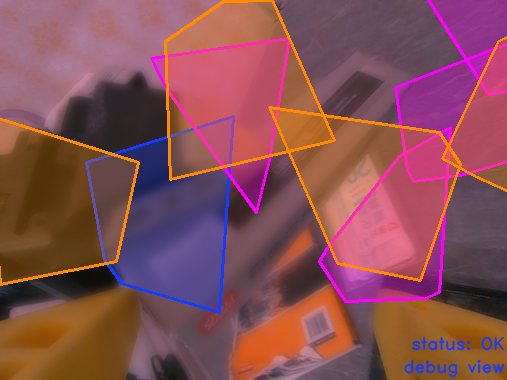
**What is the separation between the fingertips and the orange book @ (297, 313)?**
0.280 metres

